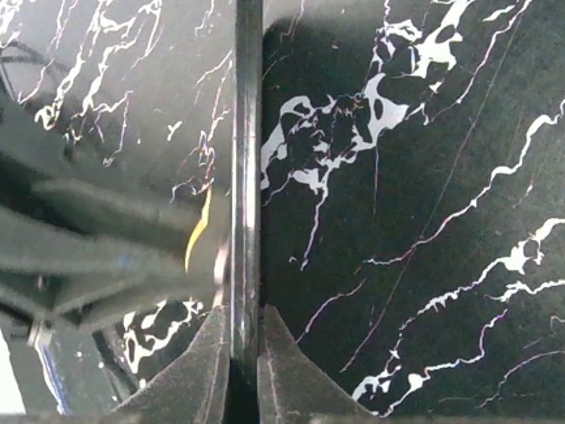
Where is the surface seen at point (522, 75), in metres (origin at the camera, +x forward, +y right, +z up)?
(0.234, 0.096, 0.054)

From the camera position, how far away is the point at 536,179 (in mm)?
228

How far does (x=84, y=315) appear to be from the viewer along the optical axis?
0.254 m

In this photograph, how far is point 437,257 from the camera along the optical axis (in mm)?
250

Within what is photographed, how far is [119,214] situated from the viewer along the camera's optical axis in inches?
9.26

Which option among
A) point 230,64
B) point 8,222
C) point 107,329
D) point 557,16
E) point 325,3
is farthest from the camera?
point 107,329

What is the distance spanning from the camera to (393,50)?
271 mm

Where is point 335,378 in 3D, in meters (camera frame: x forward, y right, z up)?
(0.278, 0.026, -0.083)

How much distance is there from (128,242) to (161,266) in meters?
0.028

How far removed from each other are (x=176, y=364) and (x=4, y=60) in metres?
0.518

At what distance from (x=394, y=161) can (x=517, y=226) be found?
2.46 inches

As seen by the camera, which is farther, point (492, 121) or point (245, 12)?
point (492, 121)

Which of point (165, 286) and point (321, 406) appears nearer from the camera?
point (321, 406)

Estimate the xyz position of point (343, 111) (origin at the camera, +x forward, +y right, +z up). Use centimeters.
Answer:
(28.5, 3.0, 4.9)

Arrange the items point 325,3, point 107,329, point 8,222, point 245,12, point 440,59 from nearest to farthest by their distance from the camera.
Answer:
1. point 245,12
2. point 8,222
3. point 440,59
4. point 325,3
5. point 107,329

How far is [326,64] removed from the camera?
29.4 centimetres

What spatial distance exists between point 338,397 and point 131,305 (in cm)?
18.7

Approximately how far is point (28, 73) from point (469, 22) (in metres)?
0.392

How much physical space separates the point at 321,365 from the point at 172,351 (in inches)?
4.51

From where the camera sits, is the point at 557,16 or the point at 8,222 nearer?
the point at 8,222

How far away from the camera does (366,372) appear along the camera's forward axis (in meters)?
0.268

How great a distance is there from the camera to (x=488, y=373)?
0.764 feet

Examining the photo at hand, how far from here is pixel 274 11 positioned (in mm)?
318
